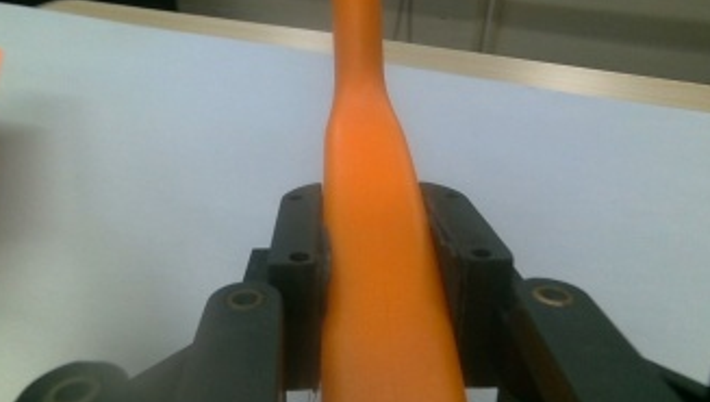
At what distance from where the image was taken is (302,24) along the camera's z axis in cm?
151.2

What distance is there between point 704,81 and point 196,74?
4.582ft

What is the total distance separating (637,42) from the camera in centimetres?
128.7

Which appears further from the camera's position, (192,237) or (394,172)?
(192,237)

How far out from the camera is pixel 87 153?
27.5 centimetres

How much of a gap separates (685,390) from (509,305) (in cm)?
2.4

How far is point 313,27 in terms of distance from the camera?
1506 mm

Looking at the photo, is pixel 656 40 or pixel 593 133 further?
pixel 656 40

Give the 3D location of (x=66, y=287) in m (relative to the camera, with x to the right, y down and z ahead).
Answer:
(-0.123, 0.037, 0.194)

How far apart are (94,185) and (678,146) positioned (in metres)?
0.34

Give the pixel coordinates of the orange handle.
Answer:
(378, 205)

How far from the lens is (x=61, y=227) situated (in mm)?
224

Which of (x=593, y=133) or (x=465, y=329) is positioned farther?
(x=593, y=133)

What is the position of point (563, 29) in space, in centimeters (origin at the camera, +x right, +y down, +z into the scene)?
(57.8, -47.8, 133.7)

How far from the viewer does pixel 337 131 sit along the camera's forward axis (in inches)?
5.33

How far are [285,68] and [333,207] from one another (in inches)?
11.65

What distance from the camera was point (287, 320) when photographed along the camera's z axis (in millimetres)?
79

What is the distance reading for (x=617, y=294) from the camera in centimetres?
20.0
